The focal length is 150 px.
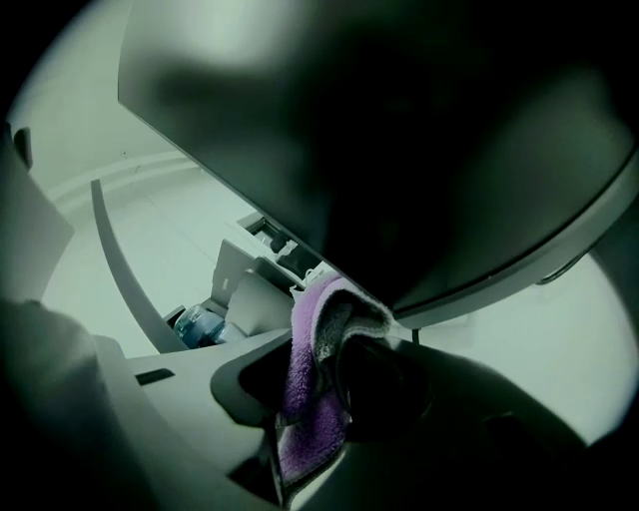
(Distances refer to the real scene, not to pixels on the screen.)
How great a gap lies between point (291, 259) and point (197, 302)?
1043 millimetres

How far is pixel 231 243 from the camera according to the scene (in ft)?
1.766

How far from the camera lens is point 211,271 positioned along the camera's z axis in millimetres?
1230

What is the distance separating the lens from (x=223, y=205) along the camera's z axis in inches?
72.28

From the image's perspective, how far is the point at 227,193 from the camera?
2030 mm

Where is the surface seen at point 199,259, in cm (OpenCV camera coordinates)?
(-114.8, 6.9, 121.8)

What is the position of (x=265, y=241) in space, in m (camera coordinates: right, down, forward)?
(-0.925, -0.200, 2.471)

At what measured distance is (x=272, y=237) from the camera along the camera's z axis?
261.3cm

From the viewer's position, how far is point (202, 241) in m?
1.348

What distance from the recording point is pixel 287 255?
1745 millimetres

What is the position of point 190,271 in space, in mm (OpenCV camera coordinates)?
(-1152, 171, 1100)

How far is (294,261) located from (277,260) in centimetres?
21.3

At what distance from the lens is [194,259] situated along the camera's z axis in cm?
118.5

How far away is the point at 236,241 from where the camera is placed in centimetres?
162.0
